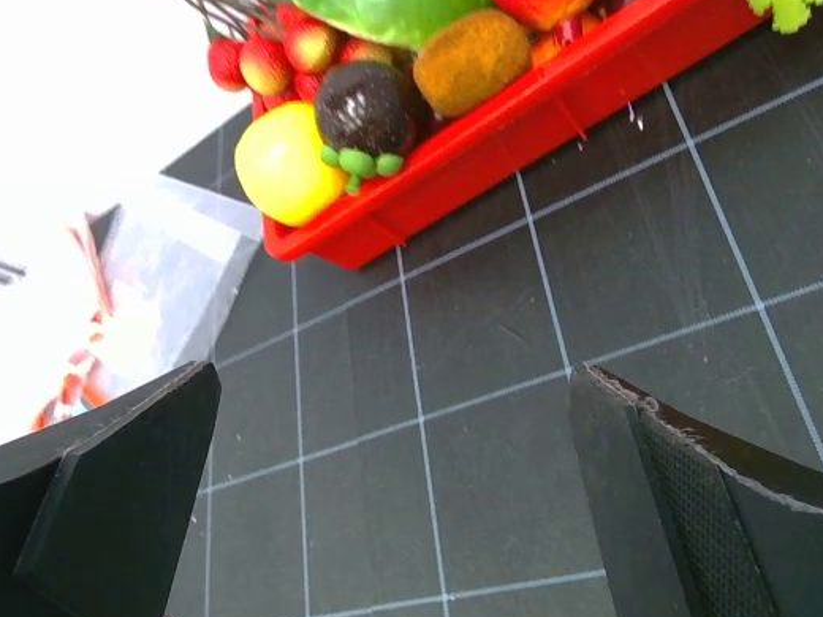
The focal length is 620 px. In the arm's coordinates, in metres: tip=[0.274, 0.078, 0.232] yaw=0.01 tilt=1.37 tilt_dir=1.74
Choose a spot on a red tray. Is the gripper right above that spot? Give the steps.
Red tray: pixel (695, 10)
Spot straight below the gripper: (663, 498)
Error right in the picture ≈ 0.074 m
Error up in the picture ≈ 0.234 m
Picture right, in the arm's axes = (cos(yaw), sin(yaw)) = (cos(0.01), sin(0.01)) = (1.000, 0.010)
Picture up, in the arm's axes = (-sin(yaw), cos(yaw)) = (-0.010, 1.000)
Move = error right × picture right + error up × picture up = 0.074 × (1.000, 0.010) + 0.234 × (-0.010, 1.000) = (0.072, 0.235) m
Target = tip + move = (0.274, 0.078) + (0.072, 0.235) = (0.346, 0.313) m
Distance to move = √(0.072² + 0.235²) = 0.246 m
Lined up (within 0.02 m)? 0.246 ≥ 0.02, so no
